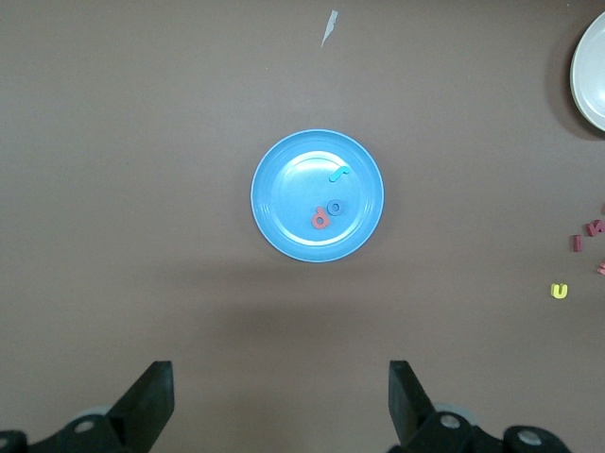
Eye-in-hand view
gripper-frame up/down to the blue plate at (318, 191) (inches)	up by 3.4
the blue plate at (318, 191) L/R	right
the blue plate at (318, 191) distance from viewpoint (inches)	22.2
